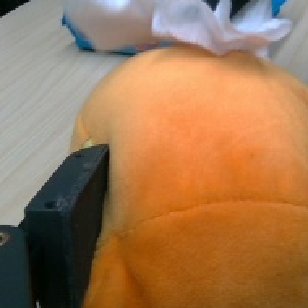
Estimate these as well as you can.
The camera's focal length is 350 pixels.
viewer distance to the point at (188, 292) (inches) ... 3
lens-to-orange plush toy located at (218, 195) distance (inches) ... 3
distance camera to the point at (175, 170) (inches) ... 3
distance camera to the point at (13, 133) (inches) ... 12
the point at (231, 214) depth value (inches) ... 3
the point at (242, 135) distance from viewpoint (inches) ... 3
